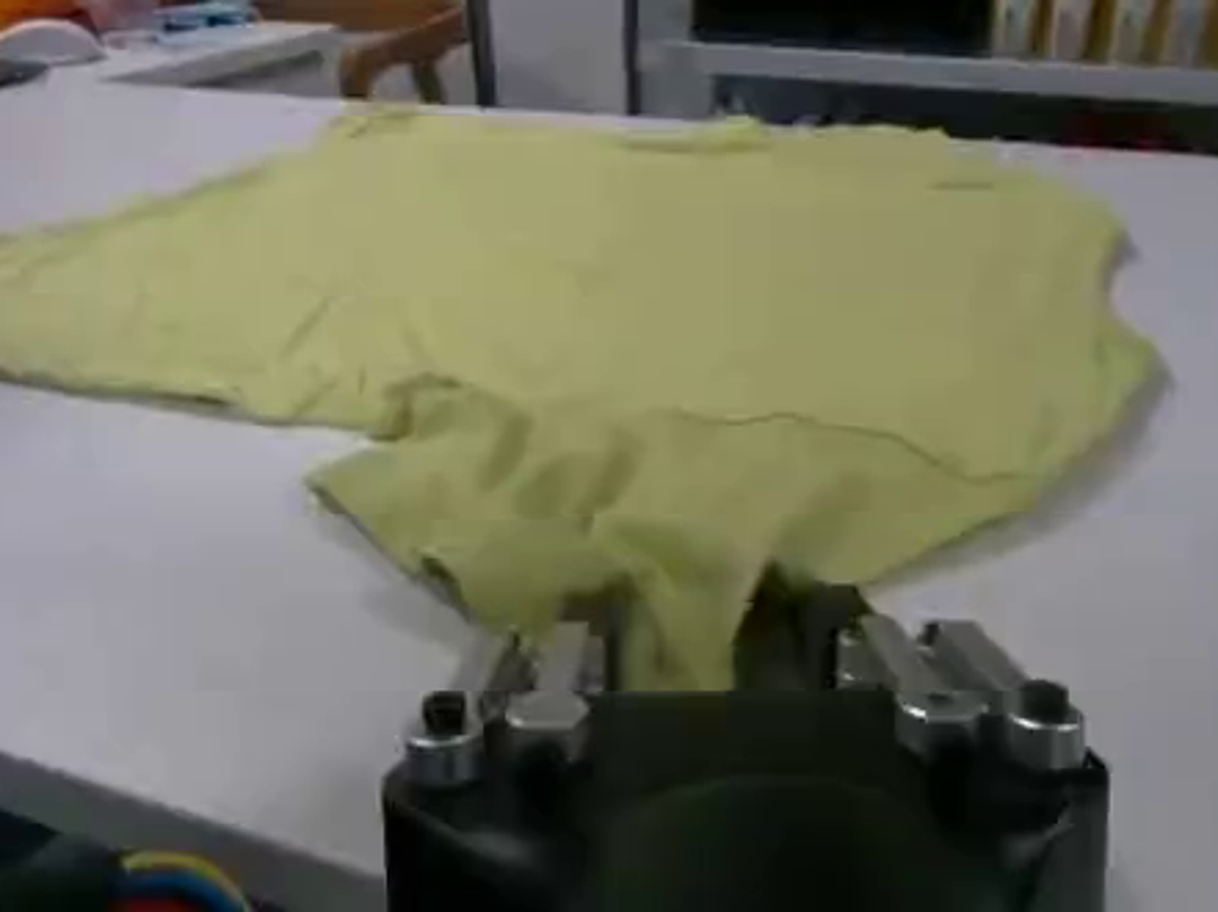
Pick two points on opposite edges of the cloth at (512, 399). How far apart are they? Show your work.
True span ≈ 36.1 cm
Endpoints: (33, 384), (1118, 419)
Span in pixels = √((1118 − 33)² + (419 − 384)²) = 1086 px
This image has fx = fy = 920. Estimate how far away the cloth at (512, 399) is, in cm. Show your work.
Distance = focal length × true span ÷ span in pixels = 920 × 36.1 ÷ 1086 = 30.6 cm
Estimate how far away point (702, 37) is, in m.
1.343
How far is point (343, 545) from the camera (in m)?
0.237
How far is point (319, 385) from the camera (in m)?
0.303
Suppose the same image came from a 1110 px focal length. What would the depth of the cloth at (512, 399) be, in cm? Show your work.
Distance = focal length × true span ÷ span in pixels = 1110 × 36.1 ÷ 1086 = 36.9 cm
